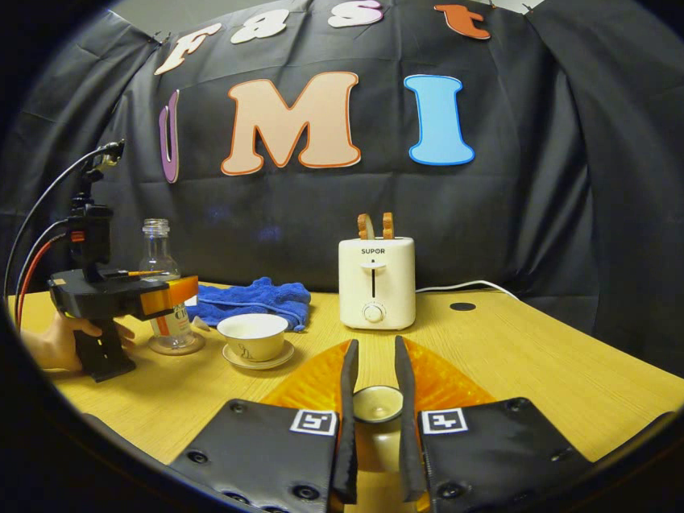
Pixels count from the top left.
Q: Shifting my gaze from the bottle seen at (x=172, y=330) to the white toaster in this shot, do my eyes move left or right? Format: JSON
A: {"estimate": "right"}
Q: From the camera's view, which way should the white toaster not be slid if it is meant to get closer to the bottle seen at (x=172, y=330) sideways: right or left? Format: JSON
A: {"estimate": "right"}
